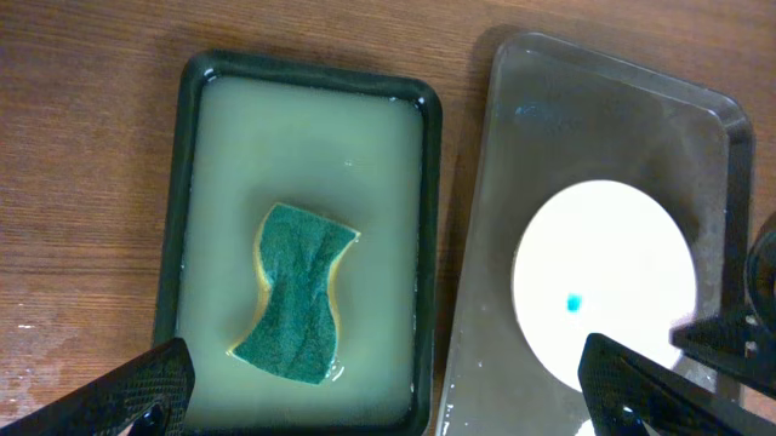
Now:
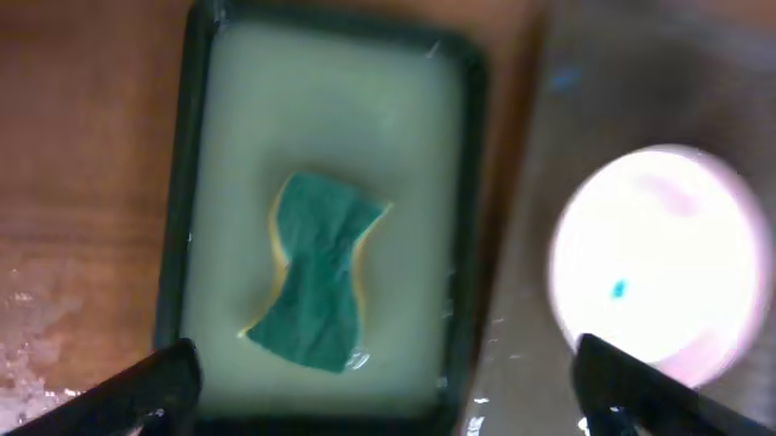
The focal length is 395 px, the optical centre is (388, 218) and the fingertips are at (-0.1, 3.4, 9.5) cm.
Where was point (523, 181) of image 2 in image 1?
[480, 206]
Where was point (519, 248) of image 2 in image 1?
[478, 267]
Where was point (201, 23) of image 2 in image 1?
[194, 77]
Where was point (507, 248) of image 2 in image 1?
[467, 267]
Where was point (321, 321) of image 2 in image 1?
[302, 337]
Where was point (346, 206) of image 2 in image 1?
[320, 234]
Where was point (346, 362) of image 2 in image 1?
[325, 374]
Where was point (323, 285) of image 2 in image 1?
[301, 305]
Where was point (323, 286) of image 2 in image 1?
[301, 305]
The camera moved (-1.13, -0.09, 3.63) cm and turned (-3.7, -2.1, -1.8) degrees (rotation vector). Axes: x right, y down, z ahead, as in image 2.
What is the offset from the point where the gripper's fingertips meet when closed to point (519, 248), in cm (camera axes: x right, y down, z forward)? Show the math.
Match in image 1: (478, 267)
Lens distortion: small
Corrected for the turn = (478, 267) rotated by (3.7, 2.1, 1.8) degrees = (492, 245)
Shift in x = 492 - 519 = -27 px
Pixels from centre = 492 - 388 = 104 px
Depth = (focal length × move right - pixels from centre × move ahead) / shift = (395 × (-1.13) - 104 × 3.63) / (-27) = (-446.35 - 377.52) / (-27) = -823.87 / (-27) = 30.5 cm
Right of the camera = (x - centre x) × depth / focal length = (519 - 388) × 30.5 / 395 = 10.1 cm
Down from the camera = (y - centre y) × depth / focal length = (248 - 218) × 30.5 / 395 = 2.3 cm
Offset = (right, down, depth) - fingertips = (10.1, 2.3, 30.5) - (-0.1, 3.4, 9.5) = (10.2, -1.1, 21.0) cm
Between the fingers? no
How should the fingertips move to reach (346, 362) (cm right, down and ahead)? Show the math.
Match in image 1: (325, 374)
Lens distortion: small
Corrected for the turn = (325, 374) rotated by (3.7, 2.1, 1.8) degrees = (337, 343)
Shift in y = 343 - 362 = -19 px
Pixels from centre = 343 - 218 = 125 px
Depth = (focal length × move down - pixels from centre × move ahead) / shift = (395 × (-0.09) - 125 × 3.63) / (-19) = (-35.55 - 453.75) / (-19) = -489.3 / (-19) = 25.8 cm
Right of the camera = (x - centre x) × depth / focal length = (346 - 388) × 25.8 / 395 = -2.7 cm
Down from the camera = (y - centre y) × depth / focal length = (362 - 218) × 25.8 / 395 = 9.4 cm
Offset = (right, down, depth) - fingertips = (-2.7, 9.4, 25.8) - (-0.1, 3.4, 9.5) = (-2.6, 6.0, 16.3) cm
Between the fingers? no
